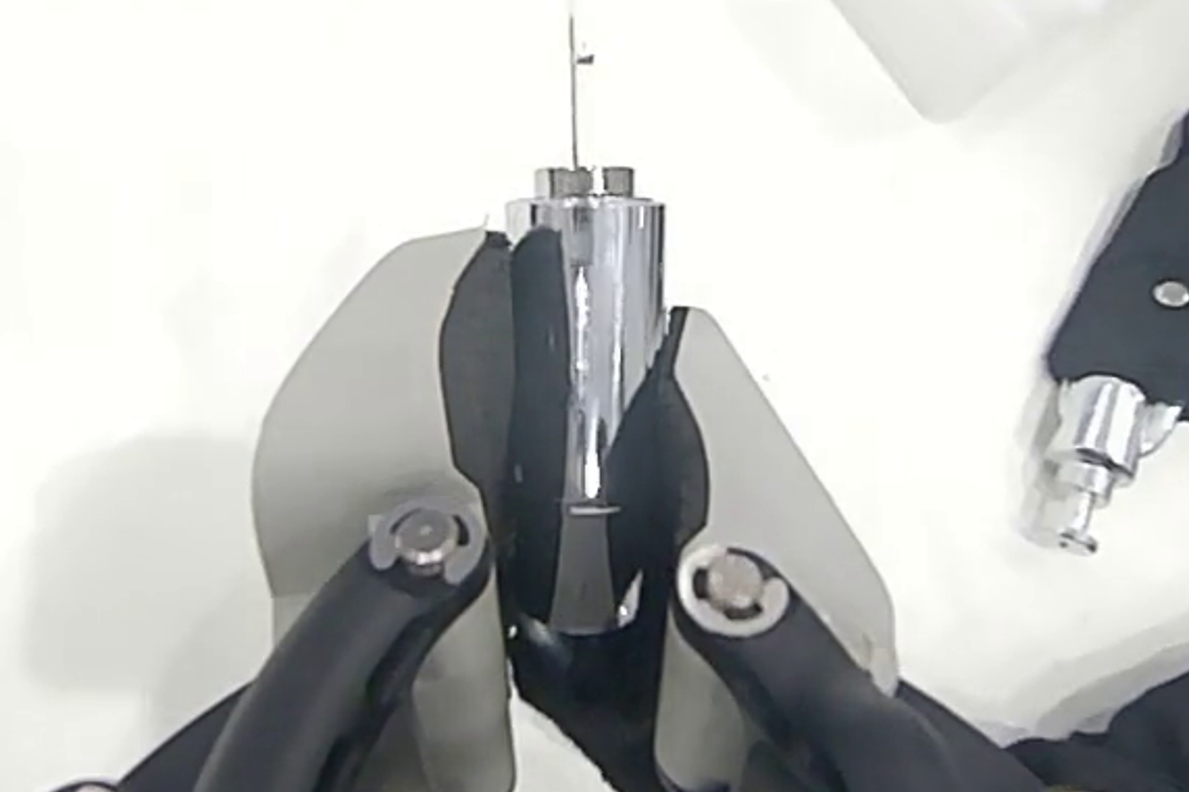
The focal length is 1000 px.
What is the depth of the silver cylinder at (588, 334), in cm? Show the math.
Actual size ≈ 5.2 cm
Opposite edges: (585, 169), (595, 634)
Apparent size = √((595 − 585)² + (634 − 169)²) = 465 px
Depth = focal length × actual size / apparent size = 1000 × 5.2 / 465 = 11.2 cm
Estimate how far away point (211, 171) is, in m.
0.166
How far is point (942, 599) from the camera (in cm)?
18.9
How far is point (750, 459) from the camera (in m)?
0.098
